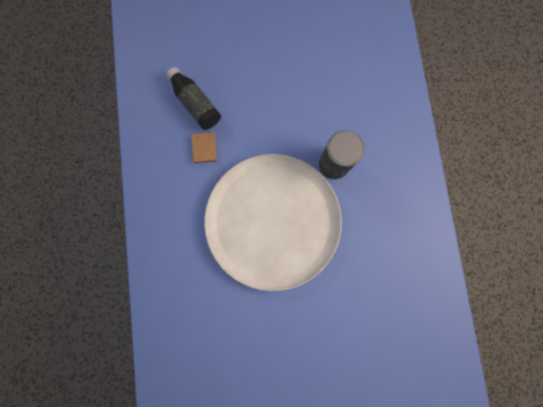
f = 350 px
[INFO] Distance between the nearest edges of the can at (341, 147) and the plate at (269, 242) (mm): 7 millimetres
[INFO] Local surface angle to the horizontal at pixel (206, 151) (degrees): 0°
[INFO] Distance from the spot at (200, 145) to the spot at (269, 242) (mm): 249 millimetres
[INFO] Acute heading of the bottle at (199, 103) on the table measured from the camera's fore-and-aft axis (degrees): 36°
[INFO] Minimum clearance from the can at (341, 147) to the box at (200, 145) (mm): 214 millimetres
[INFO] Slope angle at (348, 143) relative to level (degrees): 0°
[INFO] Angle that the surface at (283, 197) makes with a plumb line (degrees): 90°
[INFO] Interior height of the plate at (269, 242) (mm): 19 millimetres
